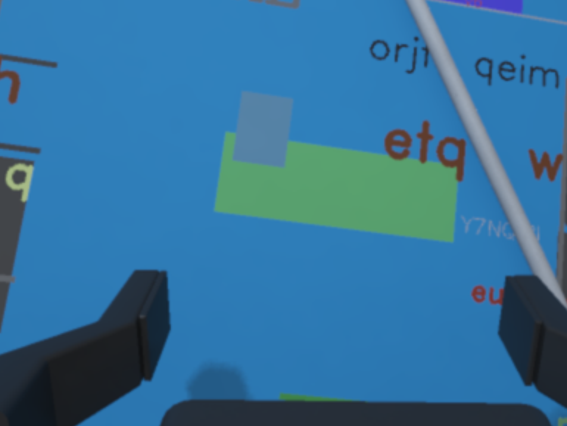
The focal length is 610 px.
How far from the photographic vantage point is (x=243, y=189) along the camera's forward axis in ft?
0.688

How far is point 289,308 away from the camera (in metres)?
0.207

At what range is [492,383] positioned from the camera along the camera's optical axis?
8.33 inches

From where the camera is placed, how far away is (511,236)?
217 millimetres

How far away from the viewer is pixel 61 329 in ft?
0.656

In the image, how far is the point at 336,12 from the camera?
21.9 cm

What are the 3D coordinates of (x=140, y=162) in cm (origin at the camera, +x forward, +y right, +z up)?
(20.7, -4.8, 1.7)

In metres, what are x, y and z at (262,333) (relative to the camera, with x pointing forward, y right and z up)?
(0.206, -0.007, -0.040)

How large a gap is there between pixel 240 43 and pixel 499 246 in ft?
0.387

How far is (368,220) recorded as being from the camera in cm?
21.3

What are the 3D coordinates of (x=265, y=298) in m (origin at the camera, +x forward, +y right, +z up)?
(0.207, -0.006, -0.029)

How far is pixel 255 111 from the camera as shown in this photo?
213mm

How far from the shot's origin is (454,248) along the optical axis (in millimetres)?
215

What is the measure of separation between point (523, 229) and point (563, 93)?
0.057 meters
